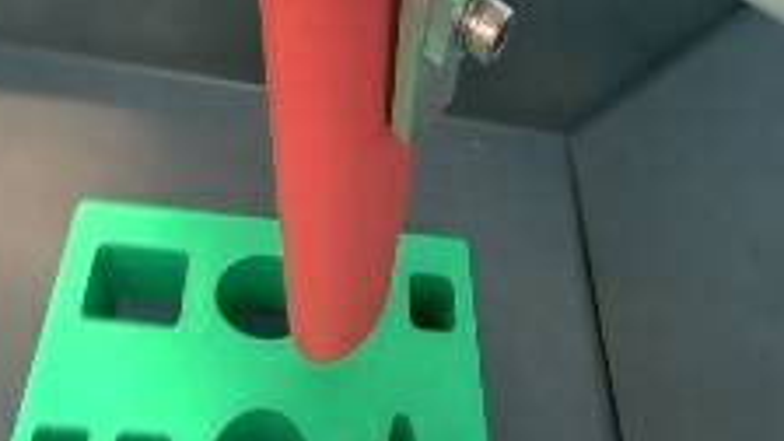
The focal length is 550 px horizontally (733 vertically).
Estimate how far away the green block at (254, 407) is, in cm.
26.8
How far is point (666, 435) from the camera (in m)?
0.303
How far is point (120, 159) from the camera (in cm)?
38.8
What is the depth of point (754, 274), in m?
0.299
